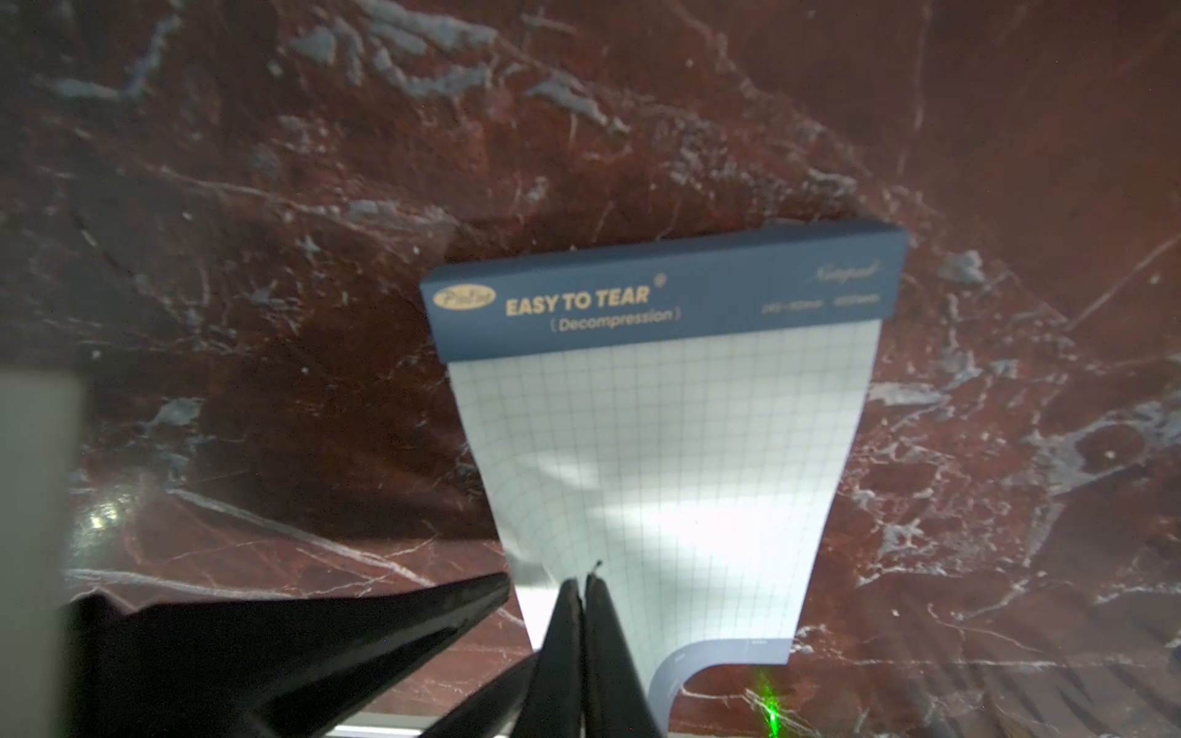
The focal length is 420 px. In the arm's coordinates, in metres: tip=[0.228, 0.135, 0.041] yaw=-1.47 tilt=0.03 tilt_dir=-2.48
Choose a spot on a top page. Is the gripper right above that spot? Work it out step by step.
Top page: at (664, 460)
Spot straight below the gripper: (581, 492)
Error right in the picture ≈ 0.023 m
Error up in the picture ≈ 0.013 m
Picture right, in the arm's axes = (cos(yaw), sin(yaw)) = (cos(-1.47), sin(-1.47)) = (0.101, -0.995)
Picture up, in the arm's axes = (-sin(yaw), cos(yaw)) = (0.995, 0.101)
Move = error right × picture right + error up × picture up = 0.023 × (0.101, -0.995) + 0.013 × (0.995, 0.101) = (0.015, -0.022) m
Target = tip + move = (0.228, 0.135) + (0.015, -0.022) = (0.243, 0.113) m
Distance to move = √(0.015² + (-0.022)²) = 0.027 m
Lined up (within 0.02 m)? 0.027 ≥ 0.02, so no
